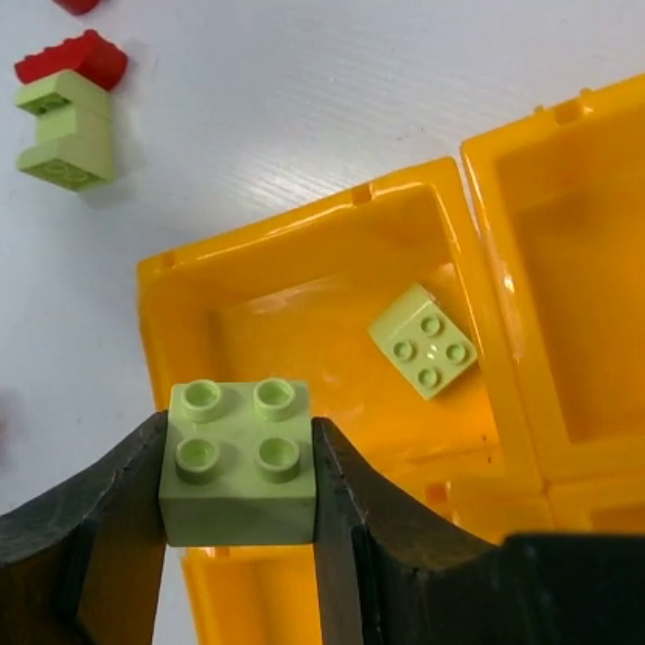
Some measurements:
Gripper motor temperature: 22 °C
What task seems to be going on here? The gripper seems to be sorting toy bricks into bins.
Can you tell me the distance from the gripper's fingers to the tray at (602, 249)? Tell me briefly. 0.192 m away.
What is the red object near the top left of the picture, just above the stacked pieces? A red toy brick
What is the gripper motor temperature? 22 °C
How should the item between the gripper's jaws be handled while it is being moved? Grip its sides firmly and keep it level
